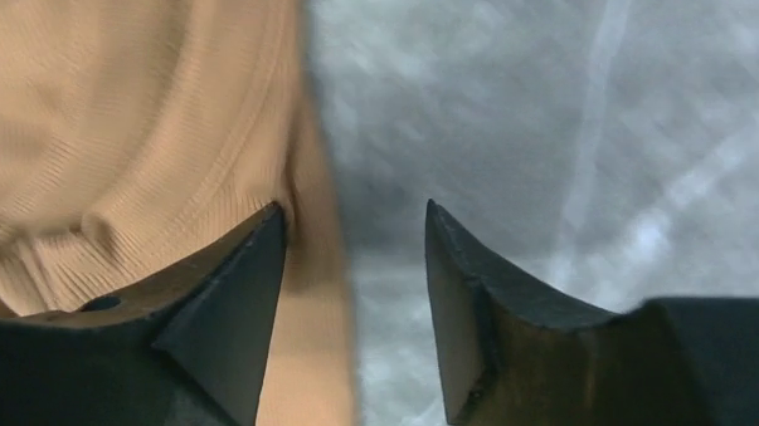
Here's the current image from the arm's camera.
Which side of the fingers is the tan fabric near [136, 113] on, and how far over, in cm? Left by 6.6 centimetres.
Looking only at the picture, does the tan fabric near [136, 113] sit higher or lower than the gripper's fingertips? Higher.
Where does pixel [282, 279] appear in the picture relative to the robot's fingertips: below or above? Below.
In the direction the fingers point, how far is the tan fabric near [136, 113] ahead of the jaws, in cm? 2.3 centimetres.
